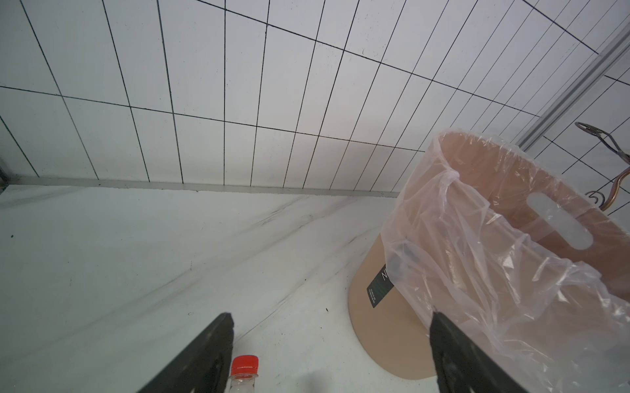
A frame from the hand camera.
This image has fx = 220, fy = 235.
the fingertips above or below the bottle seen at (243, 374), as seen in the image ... above
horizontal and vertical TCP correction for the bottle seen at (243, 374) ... 87mm to the left; 189mm down
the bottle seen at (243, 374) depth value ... 246mm
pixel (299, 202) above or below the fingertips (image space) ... above
